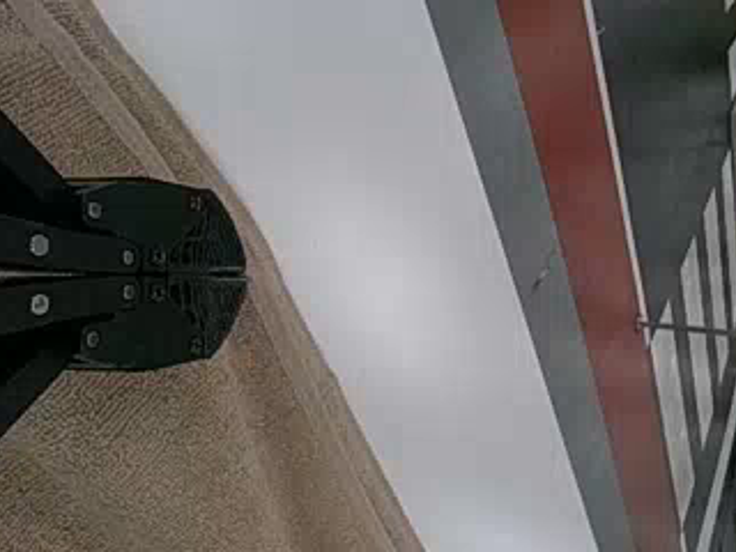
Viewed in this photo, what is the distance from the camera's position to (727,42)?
5014mm

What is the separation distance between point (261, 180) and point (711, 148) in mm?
5663

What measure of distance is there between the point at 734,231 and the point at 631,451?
149.53 inches

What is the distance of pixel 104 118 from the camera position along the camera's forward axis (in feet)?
0.70

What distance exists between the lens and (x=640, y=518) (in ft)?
11.46

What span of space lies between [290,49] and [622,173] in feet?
10.20

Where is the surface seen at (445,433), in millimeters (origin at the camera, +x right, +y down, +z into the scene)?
(62, 126, 395)

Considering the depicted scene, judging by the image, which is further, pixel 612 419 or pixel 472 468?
pixel 612 419

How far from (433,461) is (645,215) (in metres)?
3.44

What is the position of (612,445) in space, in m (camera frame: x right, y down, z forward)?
(1.549, 1.070, 3.013)

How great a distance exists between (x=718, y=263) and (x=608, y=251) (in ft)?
10.41

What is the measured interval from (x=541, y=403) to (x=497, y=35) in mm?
1780

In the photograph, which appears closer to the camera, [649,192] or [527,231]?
[527,231]

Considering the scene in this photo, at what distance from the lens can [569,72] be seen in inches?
92.25

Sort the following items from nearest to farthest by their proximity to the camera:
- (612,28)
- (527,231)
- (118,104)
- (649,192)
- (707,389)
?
1. (118,104)
2. (527,231)
3. (612,28)
4. (649,192)
5. (707,389)

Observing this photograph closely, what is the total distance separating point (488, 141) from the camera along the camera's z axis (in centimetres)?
187.8

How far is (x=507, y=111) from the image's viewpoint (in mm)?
1959

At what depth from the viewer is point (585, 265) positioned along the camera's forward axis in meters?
2.57

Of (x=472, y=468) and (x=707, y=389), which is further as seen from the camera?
(x=707, y=389)

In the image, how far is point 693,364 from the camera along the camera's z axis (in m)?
4.34

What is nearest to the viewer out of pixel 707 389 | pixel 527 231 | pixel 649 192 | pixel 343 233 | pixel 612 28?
pixel 343 233

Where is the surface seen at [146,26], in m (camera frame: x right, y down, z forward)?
(-0.098, -0.111, 0.228)

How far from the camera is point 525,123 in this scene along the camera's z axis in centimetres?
206.0
